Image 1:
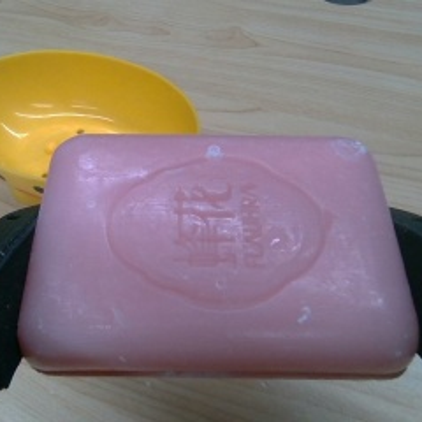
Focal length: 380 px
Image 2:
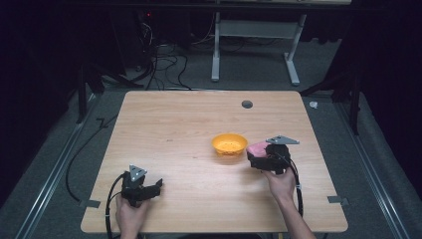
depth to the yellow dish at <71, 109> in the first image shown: 20.3 centimeters.
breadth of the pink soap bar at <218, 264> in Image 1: 4.9 centimeters.
